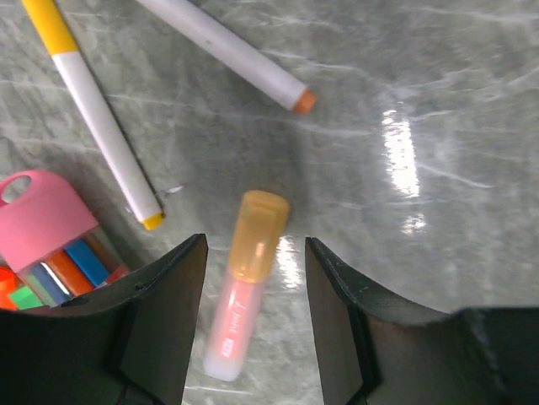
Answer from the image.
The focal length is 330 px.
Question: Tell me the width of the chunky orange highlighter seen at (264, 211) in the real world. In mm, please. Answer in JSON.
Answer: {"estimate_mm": 21}

